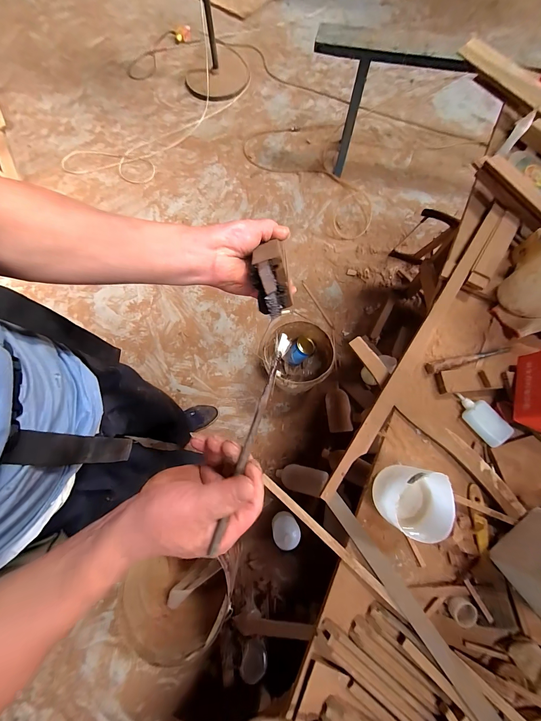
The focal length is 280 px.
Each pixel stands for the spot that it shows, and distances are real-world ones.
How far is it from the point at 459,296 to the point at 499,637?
0.565 metres

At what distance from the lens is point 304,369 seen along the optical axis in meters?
1.160

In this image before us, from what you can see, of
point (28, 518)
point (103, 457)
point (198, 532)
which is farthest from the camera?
point (103, 457)

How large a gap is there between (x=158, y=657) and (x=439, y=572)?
723mm

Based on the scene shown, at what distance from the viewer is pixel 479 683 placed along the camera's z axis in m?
0.367

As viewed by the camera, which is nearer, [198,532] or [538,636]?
[198,532]

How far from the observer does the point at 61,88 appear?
170.6cm

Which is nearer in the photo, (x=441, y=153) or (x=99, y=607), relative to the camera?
(x=99, y=607)

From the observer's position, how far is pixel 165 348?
1.286m

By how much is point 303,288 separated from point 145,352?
0.803 metres

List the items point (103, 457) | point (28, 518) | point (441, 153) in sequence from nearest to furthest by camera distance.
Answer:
1. point (28, 518)
2. point (103, 457)
3. point (441, 153)

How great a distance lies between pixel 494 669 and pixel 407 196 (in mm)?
1795

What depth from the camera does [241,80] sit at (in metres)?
1.685

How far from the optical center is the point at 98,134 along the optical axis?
5.408 ft

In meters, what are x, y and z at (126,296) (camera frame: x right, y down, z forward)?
(-0.709, -0.312, 1.361)

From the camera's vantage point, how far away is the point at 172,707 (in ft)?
2.961

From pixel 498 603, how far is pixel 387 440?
26.3 centimetres

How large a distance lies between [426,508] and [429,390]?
203 millimetres

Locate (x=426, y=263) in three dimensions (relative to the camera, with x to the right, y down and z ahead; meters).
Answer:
(0.630, -0.392, 1.120)

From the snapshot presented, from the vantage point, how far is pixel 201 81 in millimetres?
1696

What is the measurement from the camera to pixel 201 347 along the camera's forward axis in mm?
1309

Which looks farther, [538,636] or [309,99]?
[309,99]

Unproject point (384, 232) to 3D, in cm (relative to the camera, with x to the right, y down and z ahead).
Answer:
(60.5, -67.7, 146.4)
